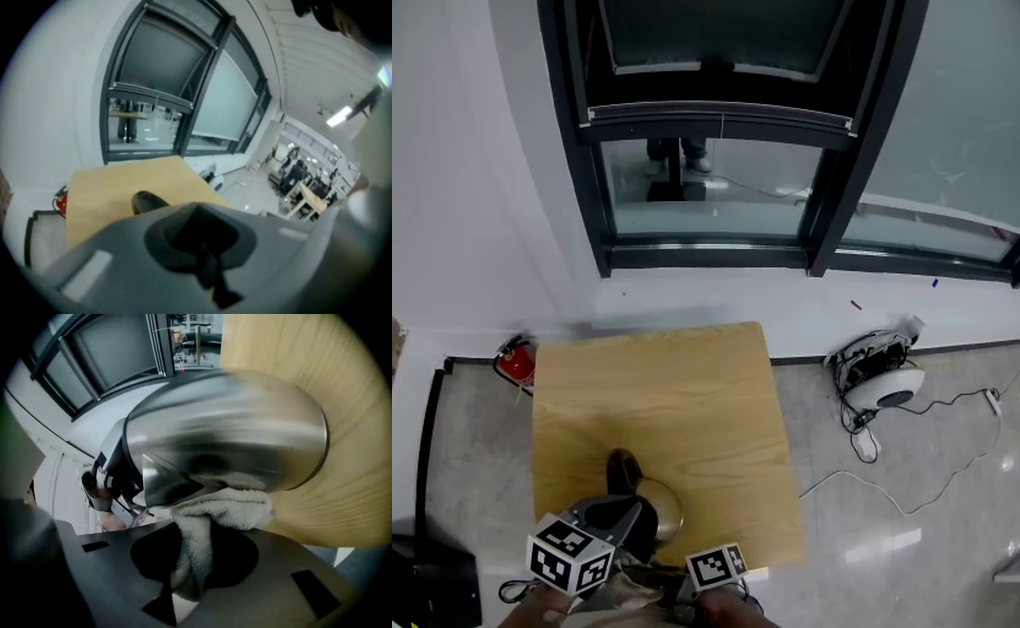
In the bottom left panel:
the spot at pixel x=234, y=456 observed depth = 6 cm
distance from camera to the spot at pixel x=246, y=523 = 7 cm
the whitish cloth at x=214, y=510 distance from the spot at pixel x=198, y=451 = 5 cm
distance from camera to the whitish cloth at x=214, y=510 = 7 cm
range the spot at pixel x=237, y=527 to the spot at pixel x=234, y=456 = 6 cm
